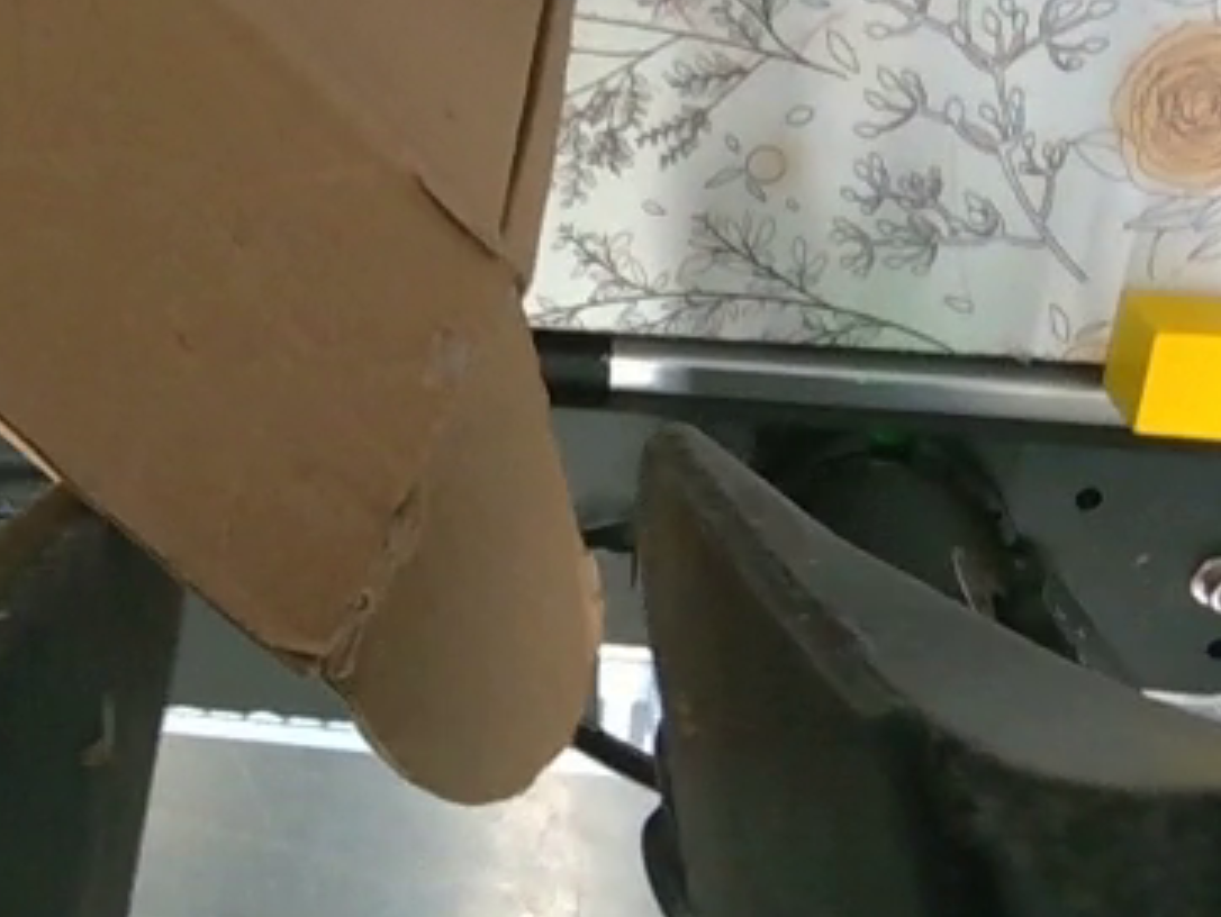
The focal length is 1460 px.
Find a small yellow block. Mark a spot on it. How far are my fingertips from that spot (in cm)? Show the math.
Where the fingertips would meet: at (410, 459), depth ≈ 14.9 cm
Small yellow block: at (1185, 379), depth ≈ 32.4 cm
Forward = object depth - fingertip depth = 32.4 - 14.9 = 17.5 cm
Right of the fingertips ≈ 17.2 cm
Down from the fingertips ≈ 0.4 cm
Distance = √(forward² + right² + down²) = √(17.5² + 17.2² + 0.4²) = 24.5 cm
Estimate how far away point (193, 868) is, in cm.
43.8
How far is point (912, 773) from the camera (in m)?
0.071
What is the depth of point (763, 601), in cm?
10.0
